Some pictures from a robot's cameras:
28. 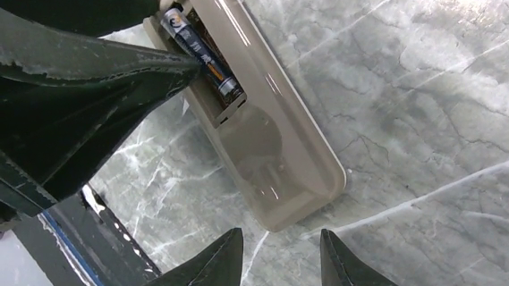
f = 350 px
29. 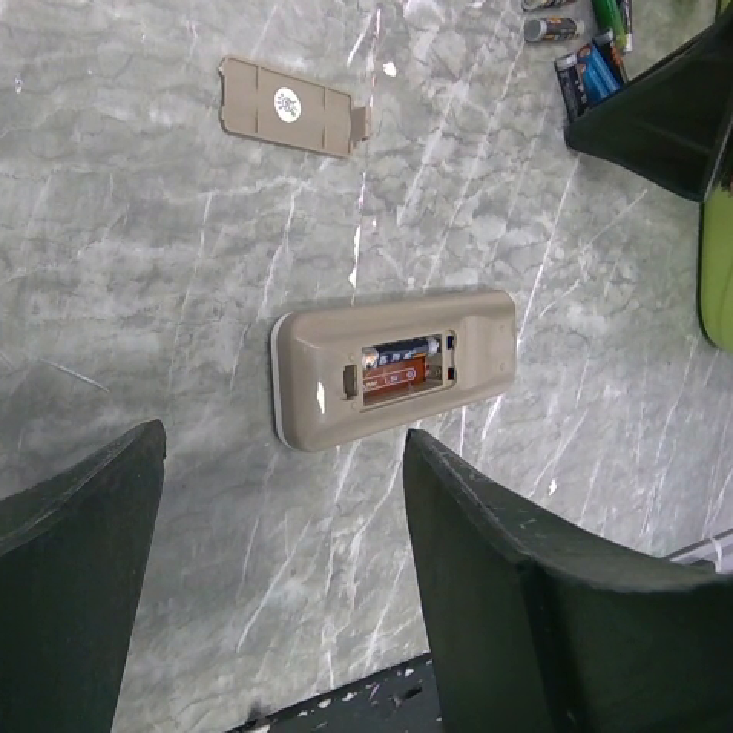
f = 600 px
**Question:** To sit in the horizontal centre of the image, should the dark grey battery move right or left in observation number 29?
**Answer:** left

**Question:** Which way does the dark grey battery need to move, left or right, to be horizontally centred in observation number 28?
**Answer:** right

